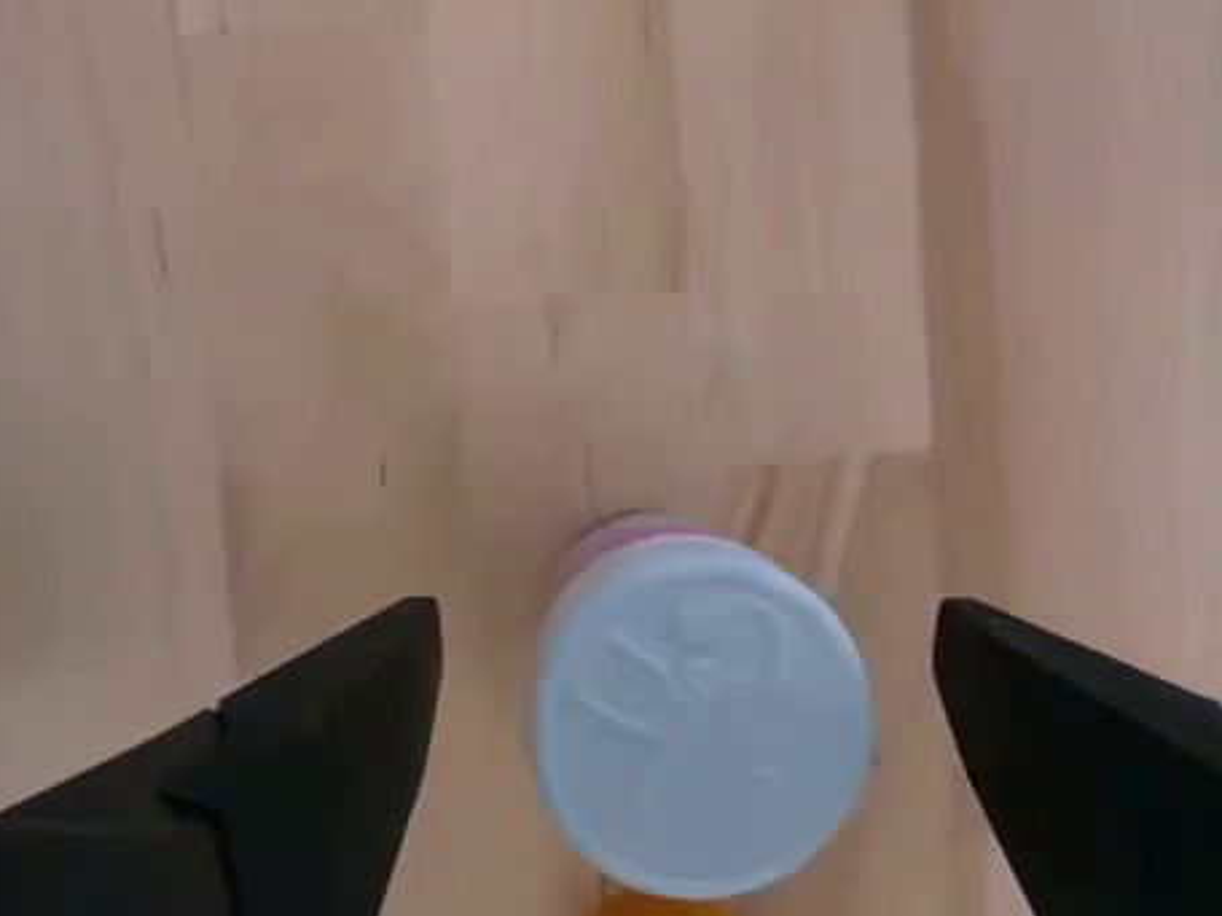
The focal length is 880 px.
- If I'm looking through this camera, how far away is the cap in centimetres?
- Somewhere near 9.2 centimeters.
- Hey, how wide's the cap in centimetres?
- About 3.6 centimeters.
